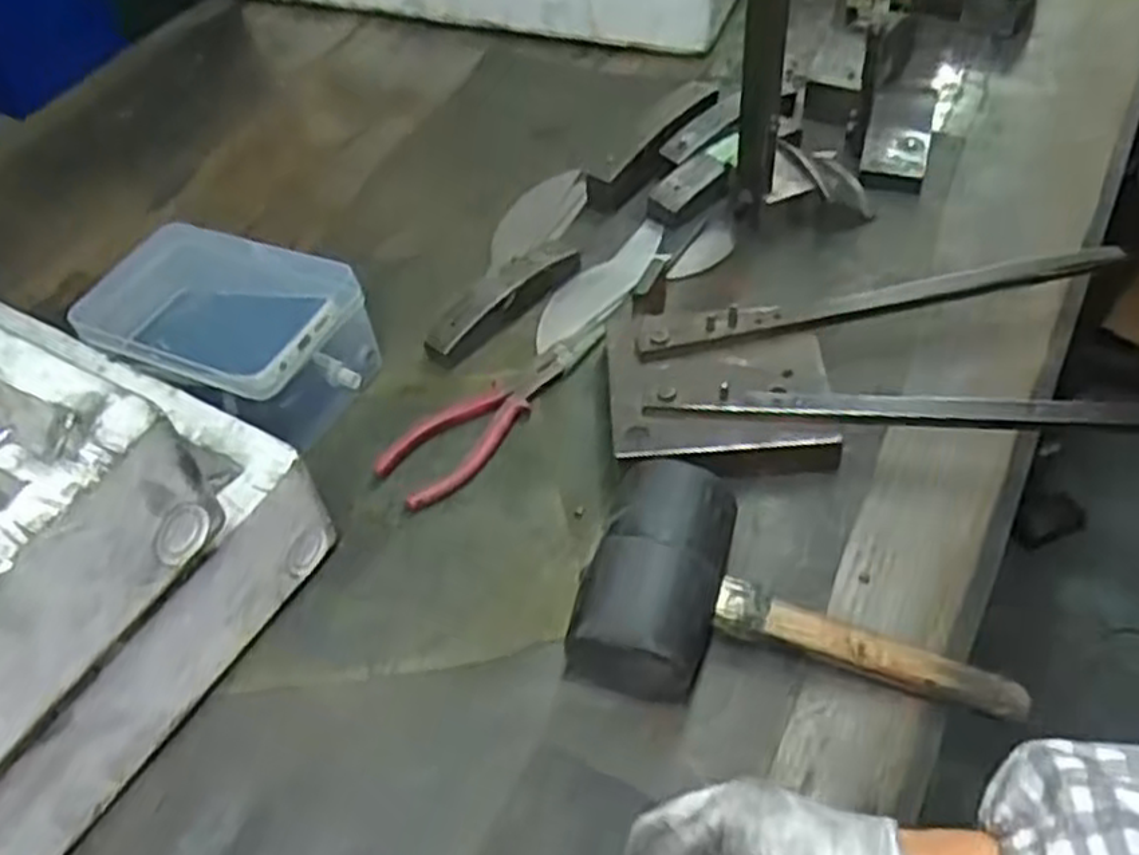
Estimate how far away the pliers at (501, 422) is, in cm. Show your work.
Edge pixels: (380, 478), (600, 322)
True size across the view ≈ 18.1 cm
Size in pixels = √((600 − 380)² + (478 − 322)²) = 270 px
Focal length ≈ 960 px
Distance from the camera = focal length × true size ÷ size in pixels = 960 × 18.1 ÷ 270 = 64.4 cm
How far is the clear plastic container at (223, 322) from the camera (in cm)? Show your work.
Edge pixels: (124, 257), (371, 380)
True size across the view ≈ 18.7 cm
Size in pixels = √((371 − 124)² + (380 − 257)²) = 276 px
Distance from the camera = focal length × true size ÷ size in pixels = 960 × 18.7 ÷ 276 = 65.0 cm
